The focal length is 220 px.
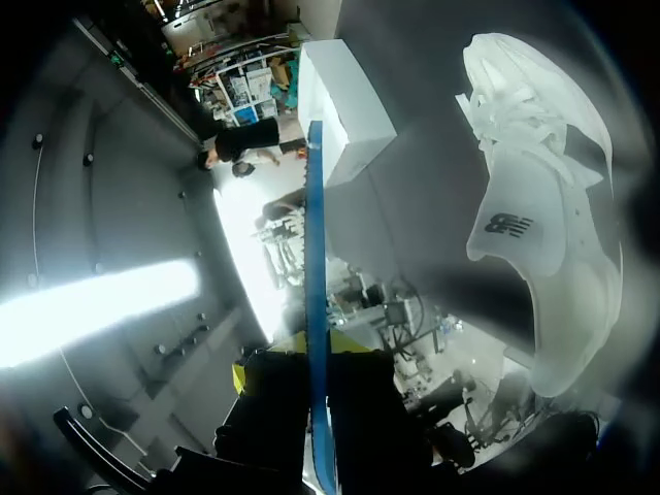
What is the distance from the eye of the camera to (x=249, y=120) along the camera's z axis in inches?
151.72

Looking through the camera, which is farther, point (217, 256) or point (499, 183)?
point (217, 256)

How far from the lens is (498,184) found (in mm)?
85

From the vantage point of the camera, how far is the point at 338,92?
33.1 cm

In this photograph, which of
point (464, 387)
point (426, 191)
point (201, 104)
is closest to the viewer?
point (426, 191)

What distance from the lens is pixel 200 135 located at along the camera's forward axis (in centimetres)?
410.0

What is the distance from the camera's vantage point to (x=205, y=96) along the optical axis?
2479 mm

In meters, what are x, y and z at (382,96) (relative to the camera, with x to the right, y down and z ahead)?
(0.112, -0.293, 0.328)

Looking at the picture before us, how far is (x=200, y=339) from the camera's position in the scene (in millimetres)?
2673

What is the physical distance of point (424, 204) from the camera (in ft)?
1.20

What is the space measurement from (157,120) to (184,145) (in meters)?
1.13

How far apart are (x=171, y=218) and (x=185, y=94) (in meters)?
2.93

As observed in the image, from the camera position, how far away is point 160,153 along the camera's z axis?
275.1cm

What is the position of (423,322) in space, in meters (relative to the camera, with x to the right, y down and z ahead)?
(0.964, 0.692, 1.859)

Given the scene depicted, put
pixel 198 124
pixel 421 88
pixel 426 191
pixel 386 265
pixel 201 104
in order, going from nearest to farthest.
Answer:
pixel 421 88
pixel 426 191
pixel 386 265
pixel 201 104
pixel 198 124

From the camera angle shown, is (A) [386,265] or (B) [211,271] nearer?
(A) [386,265]

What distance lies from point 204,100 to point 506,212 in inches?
159.85

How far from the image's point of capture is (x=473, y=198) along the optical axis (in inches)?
9.32

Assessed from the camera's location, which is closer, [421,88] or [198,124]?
[421,88]

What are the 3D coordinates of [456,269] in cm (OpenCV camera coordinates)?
(23.4, 3.4, 33.0)

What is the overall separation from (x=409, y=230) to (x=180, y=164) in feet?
15.75

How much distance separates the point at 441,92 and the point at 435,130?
63mm

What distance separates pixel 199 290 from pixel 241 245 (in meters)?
1.40
